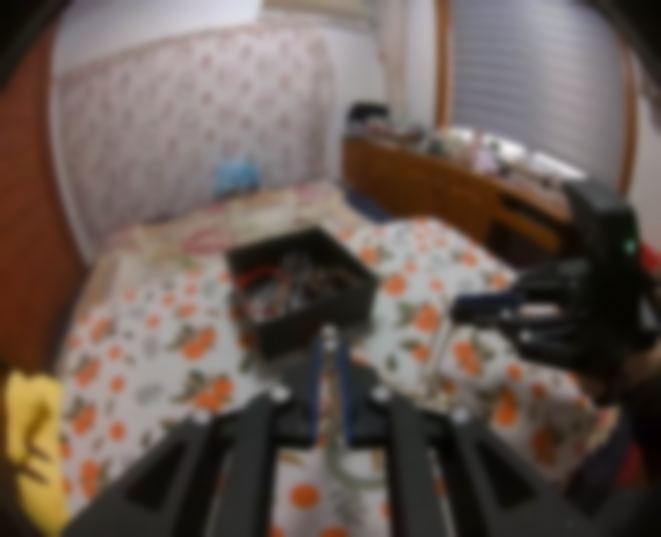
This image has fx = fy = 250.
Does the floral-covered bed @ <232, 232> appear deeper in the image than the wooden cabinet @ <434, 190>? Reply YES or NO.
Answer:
NO
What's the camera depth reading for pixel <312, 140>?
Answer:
~1.94 m
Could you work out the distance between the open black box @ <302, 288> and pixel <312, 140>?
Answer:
~2.05 m
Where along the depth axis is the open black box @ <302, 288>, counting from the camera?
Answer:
~0.30 m
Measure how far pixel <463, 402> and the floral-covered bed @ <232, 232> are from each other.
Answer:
~1.09 m
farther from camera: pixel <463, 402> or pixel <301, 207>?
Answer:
pixel <301, 207>
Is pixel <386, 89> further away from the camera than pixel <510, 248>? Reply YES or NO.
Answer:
YES
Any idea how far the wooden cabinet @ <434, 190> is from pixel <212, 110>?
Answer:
~1.71 m
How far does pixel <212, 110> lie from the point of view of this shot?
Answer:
~1.46 m
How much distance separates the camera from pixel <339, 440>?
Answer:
~0.18 m
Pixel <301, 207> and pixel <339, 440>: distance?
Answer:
~1.21 m
